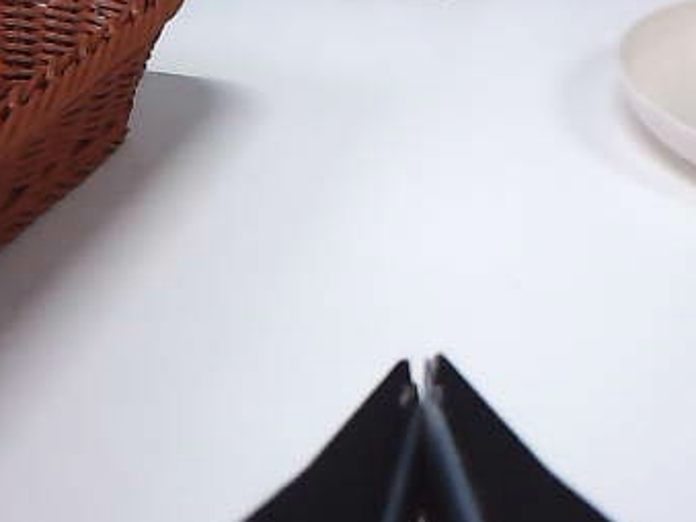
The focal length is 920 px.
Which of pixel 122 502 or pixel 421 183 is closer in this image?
pixel 122 502

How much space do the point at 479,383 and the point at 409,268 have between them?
0.063m

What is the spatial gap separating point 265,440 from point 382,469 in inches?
7.08

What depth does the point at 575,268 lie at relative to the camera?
33.3 cm

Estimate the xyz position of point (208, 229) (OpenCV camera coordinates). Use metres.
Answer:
(-0.053, -0.012, 0.359)

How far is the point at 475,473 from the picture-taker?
9.5 cm

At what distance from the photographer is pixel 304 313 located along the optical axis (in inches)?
12.48

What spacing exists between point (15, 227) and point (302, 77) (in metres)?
0.176

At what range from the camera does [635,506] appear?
0.813ft

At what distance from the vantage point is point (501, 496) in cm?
9.1

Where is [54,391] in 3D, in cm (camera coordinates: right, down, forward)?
(-8.8, 3.9, 29.1)

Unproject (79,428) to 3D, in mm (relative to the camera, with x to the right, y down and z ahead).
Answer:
(-77, 48, 278)

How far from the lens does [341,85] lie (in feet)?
1.521

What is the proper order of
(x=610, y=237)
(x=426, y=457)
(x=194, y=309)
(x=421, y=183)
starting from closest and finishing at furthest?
(x=426, y=457) < (x=194, y=309) < (x=610, y=237) < (x=421, y=183)

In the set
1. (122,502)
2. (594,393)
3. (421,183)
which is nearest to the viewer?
(122,502)

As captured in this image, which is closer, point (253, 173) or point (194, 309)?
point (194, 309)

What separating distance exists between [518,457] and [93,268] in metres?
0.265

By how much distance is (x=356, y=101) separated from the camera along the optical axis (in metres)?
0.448

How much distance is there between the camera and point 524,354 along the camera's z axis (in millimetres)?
297

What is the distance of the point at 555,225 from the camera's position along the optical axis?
1.168 ft

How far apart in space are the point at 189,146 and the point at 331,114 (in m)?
0.069

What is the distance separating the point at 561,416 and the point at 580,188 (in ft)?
0.438
